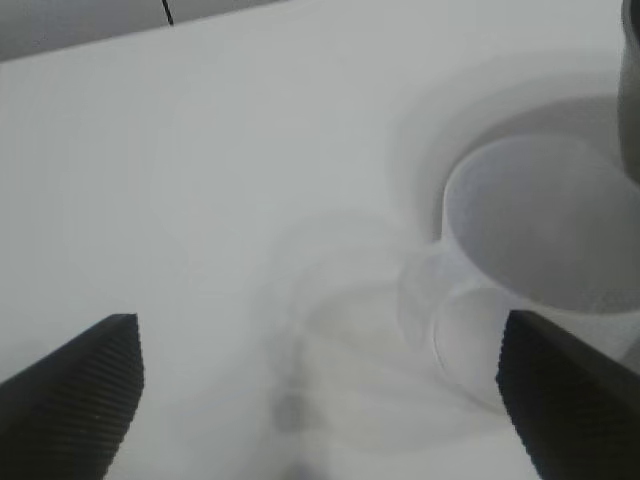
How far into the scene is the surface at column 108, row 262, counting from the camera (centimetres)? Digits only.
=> 26.8
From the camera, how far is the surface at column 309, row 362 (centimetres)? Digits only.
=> 22.4
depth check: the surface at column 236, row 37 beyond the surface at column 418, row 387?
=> yes
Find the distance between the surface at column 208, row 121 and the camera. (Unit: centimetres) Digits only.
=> 33.6
